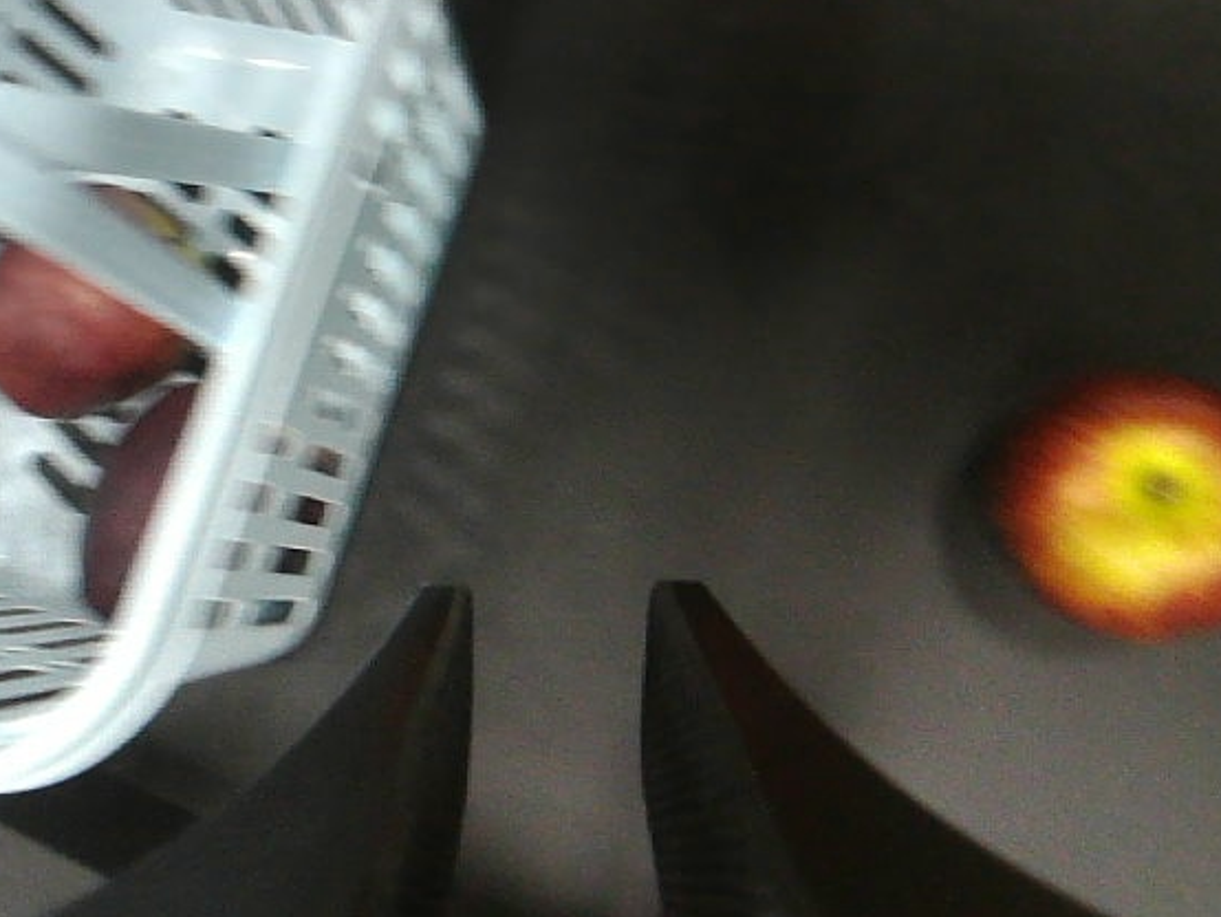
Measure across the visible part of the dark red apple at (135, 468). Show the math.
True size ≈ 6.6 cm
Edges: (87, 597), (163, 395)
Size in the image = sqrt((163 - 87)^2 + (597 - 395)^2) = 216 px
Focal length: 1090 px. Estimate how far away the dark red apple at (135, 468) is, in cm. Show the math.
Depth = focal length * true size / size in the image = 1090 * 6.6 / 216 = 33.3 cm
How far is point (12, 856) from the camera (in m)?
0.318
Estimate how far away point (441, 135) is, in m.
0.341
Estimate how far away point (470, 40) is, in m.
0.429
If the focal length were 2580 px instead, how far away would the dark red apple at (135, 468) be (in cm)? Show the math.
Depth = focal length * true size / size in the image = 2580 * 6.6 / 216 = 78.8 cm
